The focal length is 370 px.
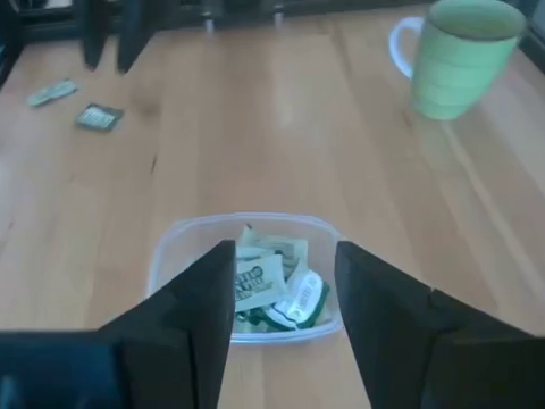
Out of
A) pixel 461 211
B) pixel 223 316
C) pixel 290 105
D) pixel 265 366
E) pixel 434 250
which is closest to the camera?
pixel 223 316

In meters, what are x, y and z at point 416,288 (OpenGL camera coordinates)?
(0.029, -0.017, -0.076)

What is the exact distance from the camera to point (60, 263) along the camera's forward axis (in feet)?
1.059

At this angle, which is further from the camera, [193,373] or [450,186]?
[450,186]

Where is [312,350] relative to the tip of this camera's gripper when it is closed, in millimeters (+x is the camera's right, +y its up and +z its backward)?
(25, -91, -168)

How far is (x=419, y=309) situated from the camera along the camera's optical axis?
0.222ft

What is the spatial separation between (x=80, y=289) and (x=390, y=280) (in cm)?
30.2

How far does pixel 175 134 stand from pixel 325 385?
30.3cm

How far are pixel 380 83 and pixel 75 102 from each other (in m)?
0.392

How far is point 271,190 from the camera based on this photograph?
0.370m

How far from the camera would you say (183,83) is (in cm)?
48.0

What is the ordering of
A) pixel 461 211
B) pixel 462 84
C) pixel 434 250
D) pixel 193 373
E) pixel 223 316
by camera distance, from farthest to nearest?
pixel 462 84, pixel 461 211, pixel 434 250, pixel 223 316, pixel 193 373

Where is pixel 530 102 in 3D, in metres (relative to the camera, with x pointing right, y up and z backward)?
(0.300, 0.118, -0.441)

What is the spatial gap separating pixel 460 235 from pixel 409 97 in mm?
195

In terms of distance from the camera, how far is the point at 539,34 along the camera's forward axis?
507 millimetres

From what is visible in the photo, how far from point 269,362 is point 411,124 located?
0.302 m

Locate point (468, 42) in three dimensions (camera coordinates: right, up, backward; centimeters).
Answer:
(17.7, 14.7, -34.1)

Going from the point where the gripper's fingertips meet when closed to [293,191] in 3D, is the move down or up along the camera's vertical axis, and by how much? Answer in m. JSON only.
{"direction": "up", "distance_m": 0.031}

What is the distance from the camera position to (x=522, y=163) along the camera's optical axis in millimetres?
386

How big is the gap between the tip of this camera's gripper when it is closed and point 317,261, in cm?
20.6

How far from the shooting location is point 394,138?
411 mm

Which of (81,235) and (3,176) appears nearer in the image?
(81,235)

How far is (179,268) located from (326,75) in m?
0.321

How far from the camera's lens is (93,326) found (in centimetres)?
28.9

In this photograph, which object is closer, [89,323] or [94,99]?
[89,323]

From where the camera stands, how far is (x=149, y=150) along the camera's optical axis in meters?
0.407

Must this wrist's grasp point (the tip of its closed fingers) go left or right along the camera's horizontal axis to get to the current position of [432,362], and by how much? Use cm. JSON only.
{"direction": "right", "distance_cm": 2.2}
